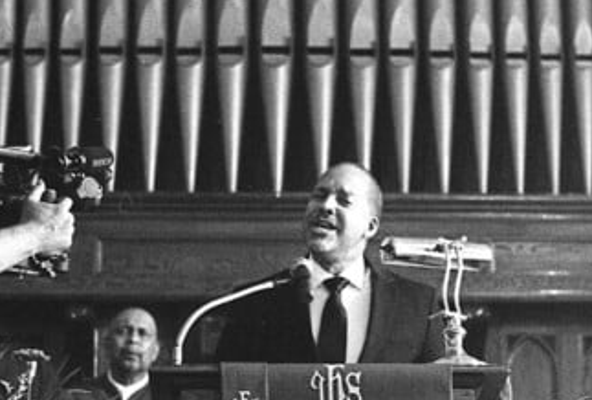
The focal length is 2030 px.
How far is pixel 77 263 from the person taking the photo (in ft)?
24.7

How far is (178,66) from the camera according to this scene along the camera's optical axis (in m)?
7.85

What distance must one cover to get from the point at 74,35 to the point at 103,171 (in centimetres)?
317

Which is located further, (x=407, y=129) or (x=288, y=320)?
(x=407, y=129)

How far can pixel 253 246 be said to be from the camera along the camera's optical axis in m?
7.55

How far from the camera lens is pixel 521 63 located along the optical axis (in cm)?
782

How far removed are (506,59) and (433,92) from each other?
32cm

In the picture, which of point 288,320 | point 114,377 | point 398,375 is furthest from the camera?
point 114,377

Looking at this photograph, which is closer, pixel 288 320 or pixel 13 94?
pixel 288 320

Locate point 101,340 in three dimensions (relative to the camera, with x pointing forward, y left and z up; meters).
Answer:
(7.54, 0.72, -0.52)

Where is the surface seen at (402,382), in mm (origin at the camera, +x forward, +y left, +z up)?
(4403, -231, -396)

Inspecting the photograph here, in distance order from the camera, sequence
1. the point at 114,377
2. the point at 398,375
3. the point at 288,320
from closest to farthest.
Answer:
1. the point at 398,375
2. the point at 288,320
3. the point at 114,377

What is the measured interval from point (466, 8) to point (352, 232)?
2613 mm

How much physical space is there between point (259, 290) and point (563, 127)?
3.20 metres

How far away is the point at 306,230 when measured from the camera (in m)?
5.60

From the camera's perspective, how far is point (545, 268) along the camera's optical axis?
7.58m

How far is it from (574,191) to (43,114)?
6.88 feet

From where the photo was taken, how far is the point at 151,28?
25.7 ft

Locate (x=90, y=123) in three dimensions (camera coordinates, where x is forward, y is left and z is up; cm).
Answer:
(795, 80, 30)

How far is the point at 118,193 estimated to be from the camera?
761 centimetres

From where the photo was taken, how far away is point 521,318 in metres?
7.68

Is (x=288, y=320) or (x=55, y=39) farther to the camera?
(x=55, y=39)

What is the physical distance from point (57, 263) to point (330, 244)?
1.05 m
